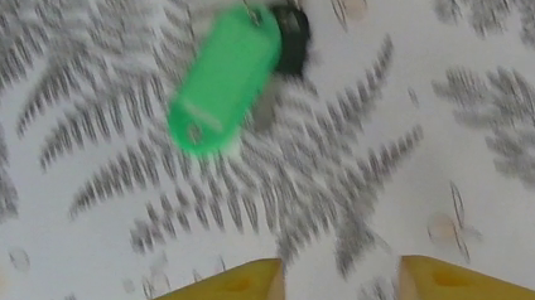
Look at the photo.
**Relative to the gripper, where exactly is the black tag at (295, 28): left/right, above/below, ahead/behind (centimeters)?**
1.3 cm left, 2.7 cm up and 7.2 cm forward.

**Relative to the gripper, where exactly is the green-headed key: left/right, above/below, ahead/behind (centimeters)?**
3.2 cm left, 1.6 cm up and 6.1 cm forward.

